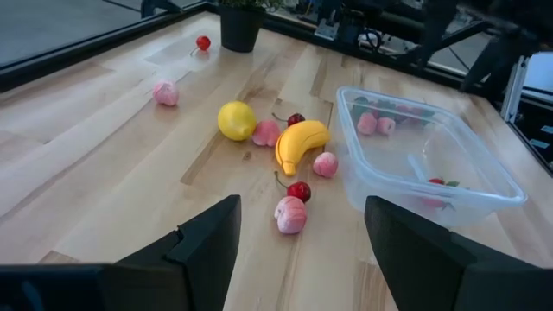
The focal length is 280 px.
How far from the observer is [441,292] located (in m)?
0.064

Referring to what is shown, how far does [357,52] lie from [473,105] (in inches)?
13.39

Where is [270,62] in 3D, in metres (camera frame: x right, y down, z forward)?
(-0.018, -0.212, 0.617)

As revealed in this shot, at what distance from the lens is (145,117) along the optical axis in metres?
0.395

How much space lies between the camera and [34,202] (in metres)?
0.265

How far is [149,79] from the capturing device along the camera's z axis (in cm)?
46.9

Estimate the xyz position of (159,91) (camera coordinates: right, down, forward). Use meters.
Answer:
(-0.179, -0.101, 0.418)

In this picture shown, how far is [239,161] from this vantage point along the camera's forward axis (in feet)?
1.213

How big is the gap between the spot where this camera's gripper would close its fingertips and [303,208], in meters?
0.195

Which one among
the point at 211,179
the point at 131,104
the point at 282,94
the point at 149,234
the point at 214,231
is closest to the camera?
the point at 214,231

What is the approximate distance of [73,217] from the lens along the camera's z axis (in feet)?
0.861

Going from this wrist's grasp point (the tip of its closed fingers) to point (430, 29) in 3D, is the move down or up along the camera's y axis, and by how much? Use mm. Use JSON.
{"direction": "up", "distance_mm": 165}

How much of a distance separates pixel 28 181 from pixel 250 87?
1.145ft

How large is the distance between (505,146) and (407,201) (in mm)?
425

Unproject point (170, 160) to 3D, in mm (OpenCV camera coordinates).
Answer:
(-134, 2, 346)

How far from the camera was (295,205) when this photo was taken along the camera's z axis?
0.298m

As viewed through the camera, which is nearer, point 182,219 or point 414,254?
point 414,254

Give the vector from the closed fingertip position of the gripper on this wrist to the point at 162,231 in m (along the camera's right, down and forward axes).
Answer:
(-0.124, 0.052, 0.162)

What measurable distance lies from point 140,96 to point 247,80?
19.4 centimetres

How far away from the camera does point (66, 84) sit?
0.414 metres

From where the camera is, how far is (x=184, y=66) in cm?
52.6

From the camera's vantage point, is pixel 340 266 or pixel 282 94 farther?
pixel 282 94

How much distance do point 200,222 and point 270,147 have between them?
32.9cm

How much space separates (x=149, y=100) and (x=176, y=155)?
13.3 cm

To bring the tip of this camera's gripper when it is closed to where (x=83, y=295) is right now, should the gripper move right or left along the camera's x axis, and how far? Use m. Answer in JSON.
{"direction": "left", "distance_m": 0.035}

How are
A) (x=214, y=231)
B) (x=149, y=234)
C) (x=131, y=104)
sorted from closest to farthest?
(x=214, y=231) → (x=149, y=234) → (x=131, y=104)

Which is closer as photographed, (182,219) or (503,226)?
(182,219)
